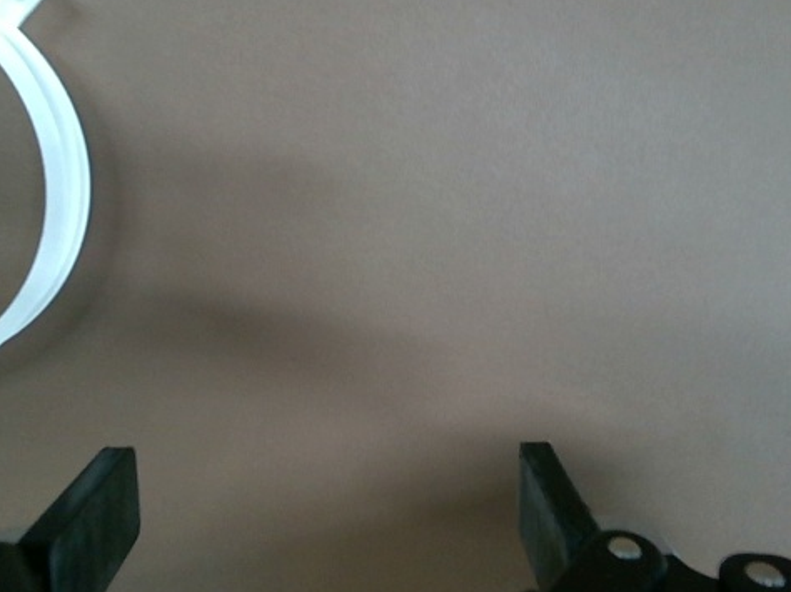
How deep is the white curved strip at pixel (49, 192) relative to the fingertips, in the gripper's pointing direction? 7.7 cm
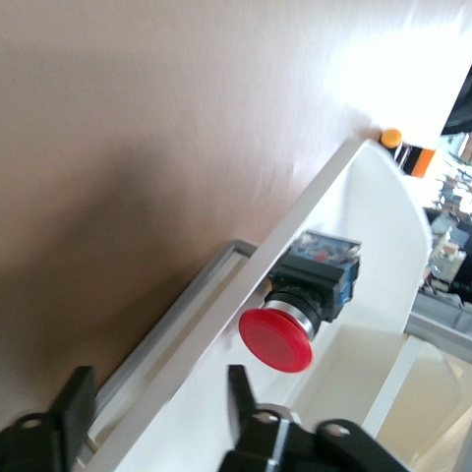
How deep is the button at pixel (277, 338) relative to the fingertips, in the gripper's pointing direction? 3.4 cm
